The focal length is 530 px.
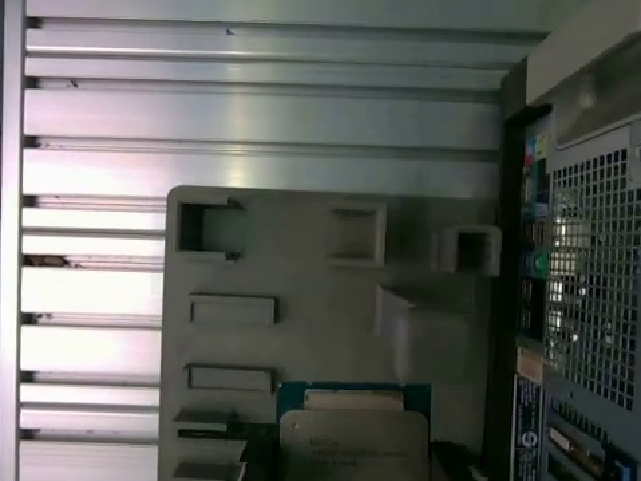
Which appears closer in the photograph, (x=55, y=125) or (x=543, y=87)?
(x=543, y=87)

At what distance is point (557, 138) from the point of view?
0.958 feet

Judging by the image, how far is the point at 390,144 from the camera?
352 millimetres

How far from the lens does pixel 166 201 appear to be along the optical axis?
34.3cm

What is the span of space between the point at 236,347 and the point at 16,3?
0.270m

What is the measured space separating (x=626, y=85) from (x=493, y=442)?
23.2cm

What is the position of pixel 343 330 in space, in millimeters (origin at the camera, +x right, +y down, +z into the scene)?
(15, 59, 346)

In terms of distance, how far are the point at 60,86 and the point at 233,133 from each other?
12.1cm

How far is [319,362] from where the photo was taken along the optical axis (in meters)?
0.346

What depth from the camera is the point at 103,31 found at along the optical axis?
13.95 inches

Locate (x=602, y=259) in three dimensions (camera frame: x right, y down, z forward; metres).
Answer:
(0.129, 0.009, 0.240)

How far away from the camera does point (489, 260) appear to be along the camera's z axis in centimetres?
31.3

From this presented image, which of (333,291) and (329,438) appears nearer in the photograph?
(329,438)

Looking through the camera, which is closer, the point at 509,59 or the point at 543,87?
the point at 543,87

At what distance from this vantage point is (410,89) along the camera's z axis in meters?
0.353

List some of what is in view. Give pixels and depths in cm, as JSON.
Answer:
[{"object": "cpu", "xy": [353, 462], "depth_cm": 14.4}]

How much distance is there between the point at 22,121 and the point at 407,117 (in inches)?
10.13

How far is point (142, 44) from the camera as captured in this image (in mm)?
354
